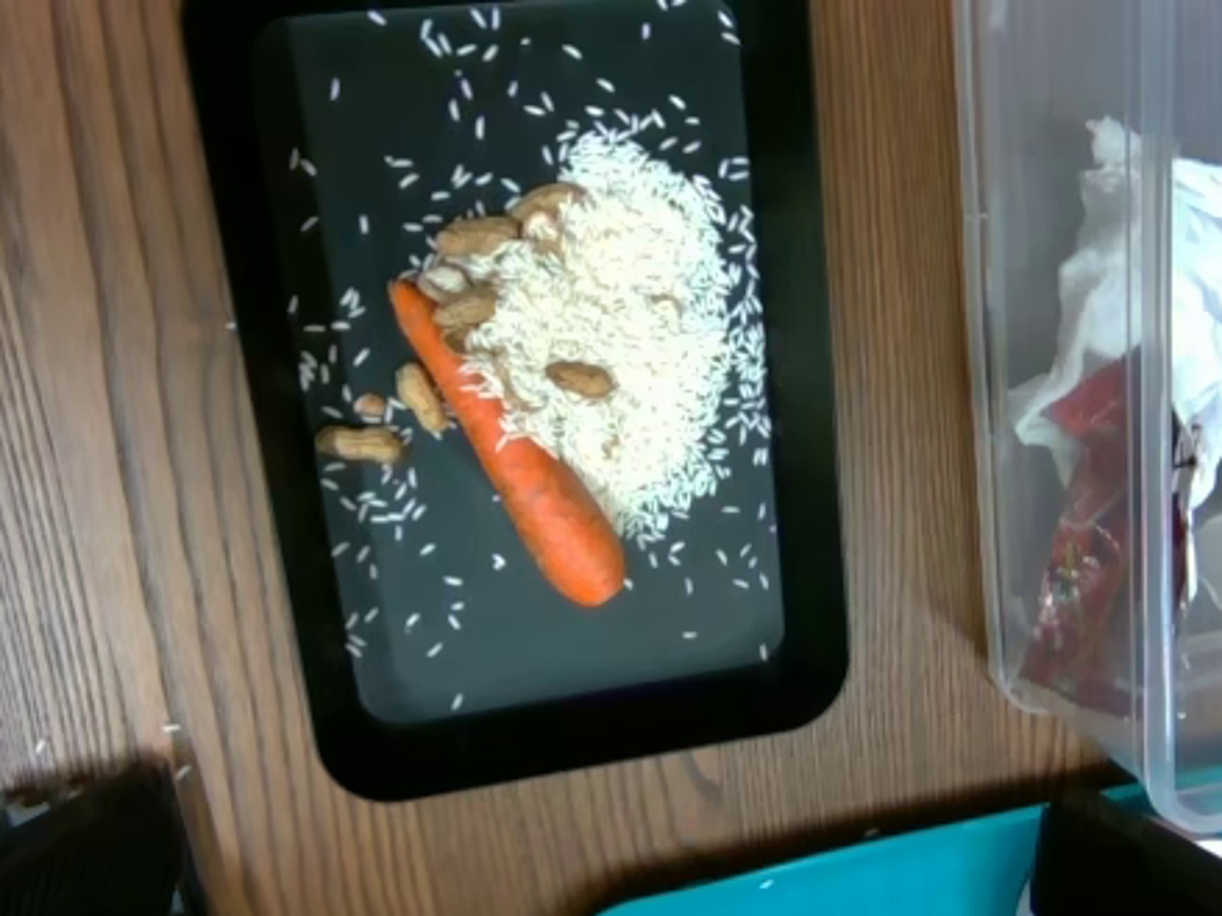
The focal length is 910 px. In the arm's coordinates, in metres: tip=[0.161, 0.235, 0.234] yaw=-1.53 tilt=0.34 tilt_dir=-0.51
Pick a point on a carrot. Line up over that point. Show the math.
Carrot: at (566, 533)
Spot straight below the gripper: (487, 490)
Error right in the image ≈ 0.026 m
Error up in the image ≈ -0.012 m
Image right, in the arm's axes = (cos(yaw), sin(yaw)) = (cos(-1.53), sin(-1.53)) = (0.041, -0.999)
Image up, in the arm's axes = (-sin(yaw), cos(yaw)) = (0.999, 0.041)
Move = error right × image right + error up × image up = 0.026 × (0.041, -0.999) + (-0.012) × (0.999, 0.041) = (-0.011, -0.026) m
Target = tip + move = (0.161, 0.235) + (-0.011, -0.026) = (0.150, 0.209) m
Distance to move = √((-0.011)² + (-0.026)²) = 0.028 m
Already lined up (within 0.02 m)? 0.028 ≥ 0.02, so no
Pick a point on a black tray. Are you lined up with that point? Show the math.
Black tray: at (560, 686)
Spot straight below the gripper: (487, 490)
Error right in the image ≈ 0.027 m
Error up in the image ≈ -0.076 m
Image right, in the arm's axes = (cos(yaw), sin(yaw)) = (cos(-1.53), sin(-1.53)) = (0.041, -0.999)
Image up, in the arm's axes = (-sin(yaw), cos(yaw)) = (0.999, 0.041)
Move = error right × image right + error up × image up = 0.027 × (0.041, -0.999) + (-0.076) × (0.999, 0.041) = (-0.075, -0.030) m
Target = tip + move = (0.161, 0.235) + (-0.075, -0.030) = (0.086, 0.205) m
Distance to move = √((-0.075)² + (-0.030)²) = 0.081 m
Lined up (within 0.02 m)? 0.081 ≥ 0.02, so no
